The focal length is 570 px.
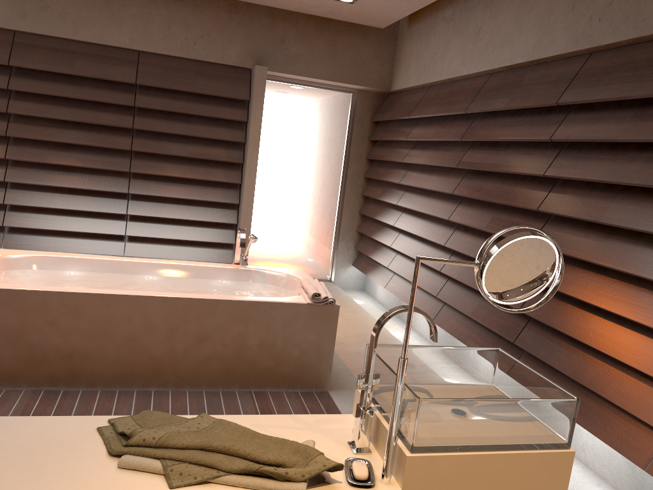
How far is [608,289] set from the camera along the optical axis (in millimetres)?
2601

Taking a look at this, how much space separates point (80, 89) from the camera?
4.78 meters

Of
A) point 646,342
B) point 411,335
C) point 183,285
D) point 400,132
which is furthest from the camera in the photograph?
point 400,132

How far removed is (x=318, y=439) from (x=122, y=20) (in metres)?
4.51

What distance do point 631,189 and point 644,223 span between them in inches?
9.6

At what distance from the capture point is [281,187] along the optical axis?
5702 mm

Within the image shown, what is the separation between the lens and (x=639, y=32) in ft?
8.48

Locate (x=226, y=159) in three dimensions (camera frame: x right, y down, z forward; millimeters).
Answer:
(-917, -783, 5162)

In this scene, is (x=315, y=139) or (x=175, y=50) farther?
(x=315, y=139)

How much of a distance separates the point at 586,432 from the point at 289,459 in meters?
2.21

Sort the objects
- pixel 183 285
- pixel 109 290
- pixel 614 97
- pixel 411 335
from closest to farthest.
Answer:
pixel 614 97 < pixel 109 290 < pixel 183 285 < pixel 411 335

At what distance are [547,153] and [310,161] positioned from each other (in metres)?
2.97

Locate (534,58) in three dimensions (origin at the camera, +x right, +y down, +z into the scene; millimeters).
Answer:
(1225, -1101, 3337)

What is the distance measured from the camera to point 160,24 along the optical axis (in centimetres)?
489

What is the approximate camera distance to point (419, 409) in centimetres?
119

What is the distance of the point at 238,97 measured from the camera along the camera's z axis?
5091 mm

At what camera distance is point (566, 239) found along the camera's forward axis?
9.47 ft

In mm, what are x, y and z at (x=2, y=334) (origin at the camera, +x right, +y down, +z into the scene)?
(-1534, 422, 2680)

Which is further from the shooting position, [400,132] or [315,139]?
[315,139]

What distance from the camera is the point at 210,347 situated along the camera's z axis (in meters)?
2.96

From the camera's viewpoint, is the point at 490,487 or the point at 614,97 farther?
the point at 614,97

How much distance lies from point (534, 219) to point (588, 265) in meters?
0.49

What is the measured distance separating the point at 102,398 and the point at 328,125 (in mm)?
3717
